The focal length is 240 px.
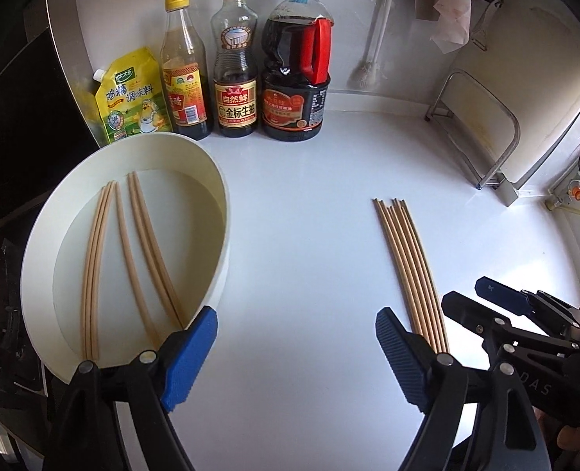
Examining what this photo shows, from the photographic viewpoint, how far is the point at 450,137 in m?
0.389

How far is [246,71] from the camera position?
0.871 feet

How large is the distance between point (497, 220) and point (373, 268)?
0.305m

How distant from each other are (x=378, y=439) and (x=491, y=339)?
0.563ft

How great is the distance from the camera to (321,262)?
0.858ft

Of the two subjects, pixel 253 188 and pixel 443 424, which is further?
pixel 253 188

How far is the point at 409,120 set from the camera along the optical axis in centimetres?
43.8

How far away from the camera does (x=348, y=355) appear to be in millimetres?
213

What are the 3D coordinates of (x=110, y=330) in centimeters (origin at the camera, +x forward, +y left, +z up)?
(18.1, 18.6, -9.5)

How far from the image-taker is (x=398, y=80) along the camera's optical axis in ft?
1.217

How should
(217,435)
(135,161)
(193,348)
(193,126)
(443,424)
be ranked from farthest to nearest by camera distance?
(193,126) → (135,161) → (217,435) → (193,348) → (443,424)

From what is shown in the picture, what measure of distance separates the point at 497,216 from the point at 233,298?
47.3cm

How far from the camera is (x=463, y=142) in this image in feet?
1.272

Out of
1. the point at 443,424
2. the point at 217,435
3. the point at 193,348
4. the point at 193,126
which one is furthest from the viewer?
the point at 193,126

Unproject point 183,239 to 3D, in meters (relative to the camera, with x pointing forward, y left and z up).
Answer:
(0.238, 0.113, -0.004)

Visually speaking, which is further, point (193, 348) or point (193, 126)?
point (193, 126)

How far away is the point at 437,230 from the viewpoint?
0.974 feet

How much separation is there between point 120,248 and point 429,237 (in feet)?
1.288

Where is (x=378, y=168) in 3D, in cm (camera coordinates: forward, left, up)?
(34.5, -13.7, 10.6)

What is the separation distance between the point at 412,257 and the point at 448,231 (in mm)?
95

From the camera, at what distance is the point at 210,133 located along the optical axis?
362mm

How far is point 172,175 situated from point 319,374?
29.0 centimetres
